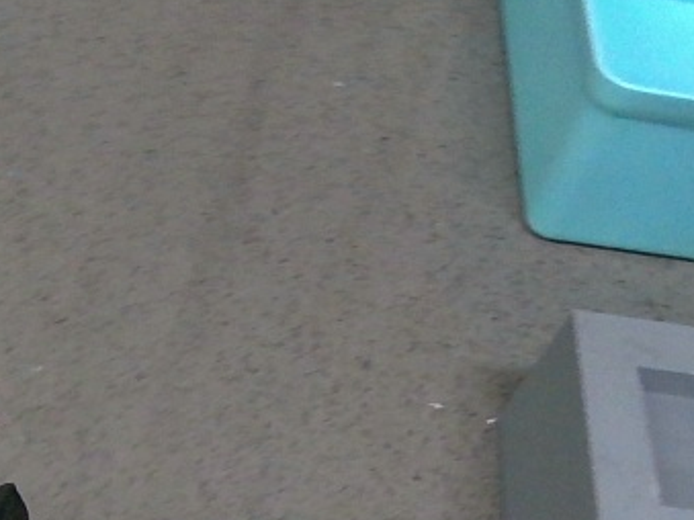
Question: Looking at this photo, what's the depth of point (334, 93)?
Answer: 46.2 centimeters

Question: Checking: how far is point (623, 416) from my camera right now?
Answer: 26.5 centimeters

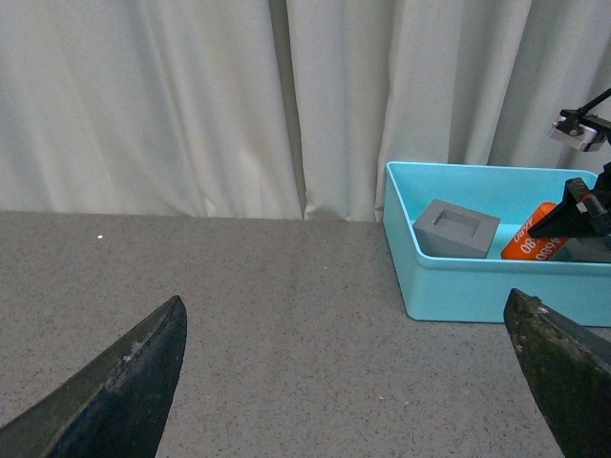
Question: Looking at this photo, what's the depth of point (284, 169)?
Answer: 58.5 centimeters

Question: Checking: how far is point (336, 203) from my camera right now?
Answer: 61.4 centimeters

